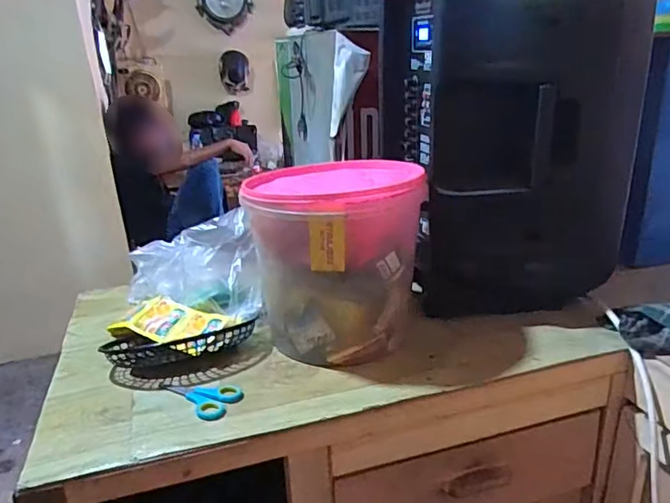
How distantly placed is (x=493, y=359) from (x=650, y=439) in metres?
0.236

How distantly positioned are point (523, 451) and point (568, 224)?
1.106 ft

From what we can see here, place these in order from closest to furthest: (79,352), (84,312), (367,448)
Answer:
(367,448)
(79,352)
(84,312)

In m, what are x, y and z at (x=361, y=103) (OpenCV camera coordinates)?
(0.063, -0.358, 1.309)

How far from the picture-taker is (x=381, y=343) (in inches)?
29.65

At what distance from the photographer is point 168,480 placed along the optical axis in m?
0.601

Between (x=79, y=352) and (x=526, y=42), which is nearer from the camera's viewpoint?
(x=526, y=42)

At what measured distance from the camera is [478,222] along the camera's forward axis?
80.5cm

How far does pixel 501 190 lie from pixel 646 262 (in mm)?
570

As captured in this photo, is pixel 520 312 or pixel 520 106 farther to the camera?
pixel 520 312

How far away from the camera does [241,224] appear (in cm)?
85.5

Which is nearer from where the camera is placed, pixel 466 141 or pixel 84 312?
pixel 466 141

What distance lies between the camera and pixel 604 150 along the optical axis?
766mm

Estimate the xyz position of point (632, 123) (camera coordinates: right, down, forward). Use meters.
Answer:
(0.418, -0.180, 0.759)

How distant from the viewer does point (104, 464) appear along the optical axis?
0.587 meters

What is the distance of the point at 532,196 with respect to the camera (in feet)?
2.558

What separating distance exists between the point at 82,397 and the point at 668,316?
0.810m

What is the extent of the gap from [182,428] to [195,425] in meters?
0.016

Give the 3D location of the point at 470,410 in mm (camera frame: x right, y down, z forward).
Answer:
(176, 207, 705)

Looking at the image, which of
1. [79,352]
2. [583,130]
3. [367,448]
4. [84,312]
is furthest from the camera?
[84,312]

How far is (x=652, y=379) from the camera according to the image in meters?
0.731

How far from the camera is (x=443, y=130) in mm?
771

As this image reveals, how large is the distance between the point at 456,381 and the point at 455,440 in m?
0.084
